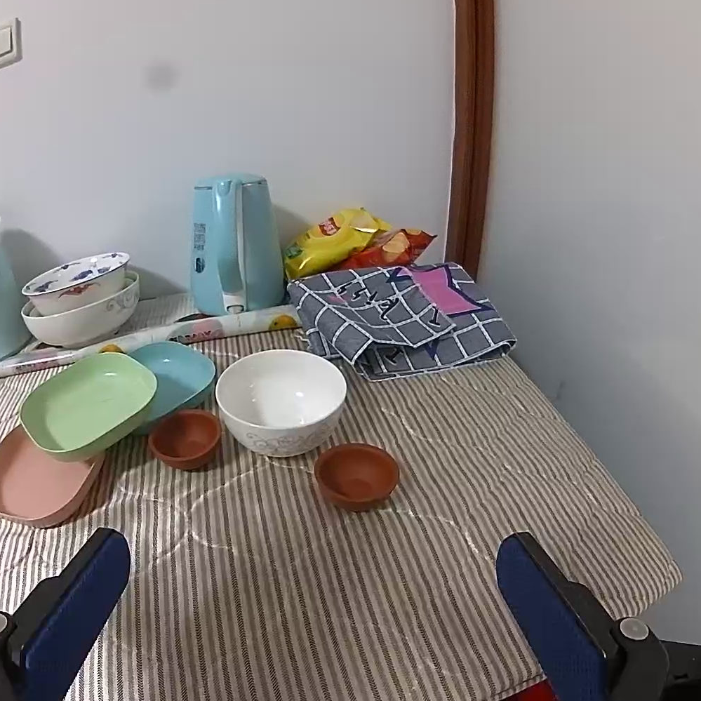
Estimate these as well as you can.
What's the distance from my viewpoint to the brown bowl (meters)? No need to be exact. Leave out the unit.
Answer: 0.38
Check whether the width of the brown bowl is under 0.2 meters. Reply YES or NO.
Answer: YES
